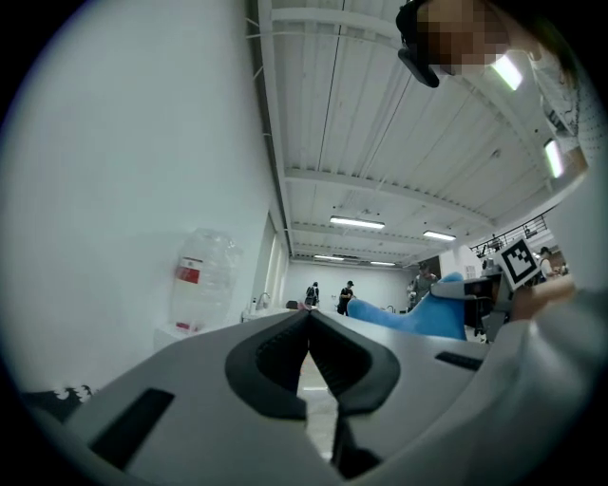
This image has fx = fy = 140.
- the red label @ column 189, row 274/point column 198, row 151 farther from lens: Point column 198, row 151.
